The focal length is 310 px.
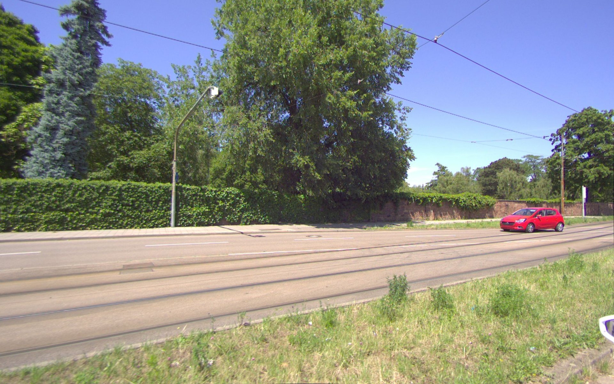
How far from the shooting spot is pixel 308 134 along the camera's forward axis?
20.3 meters

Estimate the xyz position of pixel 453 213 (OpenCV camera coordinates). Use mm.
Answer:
(14584, 1861, 31839)

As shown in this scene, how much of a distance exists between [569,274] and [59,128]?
21.3 meters

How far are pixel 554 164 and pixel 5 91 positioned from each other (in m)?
70.2

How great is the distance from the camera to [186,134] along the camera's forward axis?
1811 centimetres

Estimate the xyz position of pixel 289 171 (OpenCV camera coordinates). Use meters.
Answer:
(-1.40, -1.61, 22.88)

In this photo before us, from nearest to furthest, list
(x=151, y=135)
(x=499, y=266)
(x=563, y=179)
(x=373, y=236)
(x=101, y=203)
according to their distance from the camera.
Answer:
(x=499, y=266) < (x=373, y=236) < (x=101, y=203) < (x=151, y=135) < (x=563, y=179)

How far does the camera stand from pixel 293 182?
2228cm

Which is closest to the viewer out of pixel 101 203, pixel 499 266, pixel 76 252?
pixel 499 266

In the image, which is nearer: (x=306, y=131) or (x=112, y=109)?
(x=306, y=131)

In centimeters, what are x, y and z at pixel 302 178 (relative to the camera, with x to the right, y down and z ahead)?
(-42, -98, 1978)

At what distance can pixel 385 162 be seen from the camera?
2790 cm

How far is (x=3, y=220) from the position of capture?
14.5 metres

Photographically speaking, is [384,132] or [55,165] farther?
[384,132]

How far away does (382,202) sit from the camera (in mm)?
26835

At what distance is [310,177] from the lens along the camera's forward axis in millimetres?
19779

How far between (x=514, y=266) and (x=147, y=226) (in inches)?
629

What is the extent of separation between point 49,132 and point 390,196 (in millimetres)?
23366

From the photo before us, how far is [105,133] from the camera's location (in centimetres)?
2317

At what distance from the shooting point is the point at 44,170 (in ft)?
53.1

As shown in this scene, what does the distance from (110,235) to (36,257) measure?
4626 millimetres

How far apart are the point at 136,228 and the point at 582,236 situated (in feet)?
69.7
